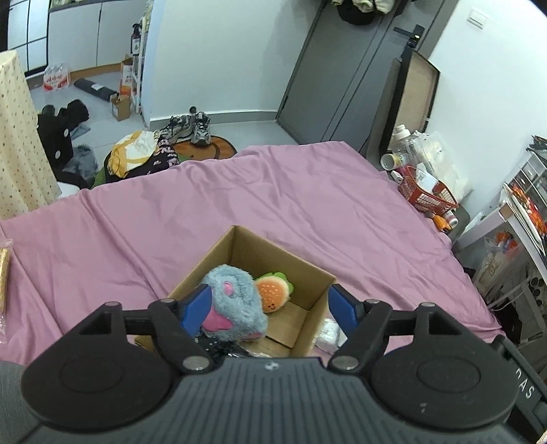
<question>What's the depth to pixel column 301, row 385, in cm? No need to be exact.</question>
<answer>5 cm</answer>
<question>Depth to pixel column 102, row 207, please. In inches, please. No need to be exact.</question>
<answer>14 in</answer>
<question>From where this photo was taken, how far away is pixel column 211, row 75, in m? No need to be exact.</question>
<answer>1.18 m</answer>
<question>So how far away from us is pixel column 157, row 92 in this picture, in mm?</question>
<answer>1093 mm</answer>
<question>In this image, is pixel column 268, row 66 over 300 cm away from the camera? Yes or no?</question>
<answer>No</answer>
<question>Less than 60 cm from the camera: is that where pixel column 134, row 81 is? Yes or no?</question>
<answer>No</answer>
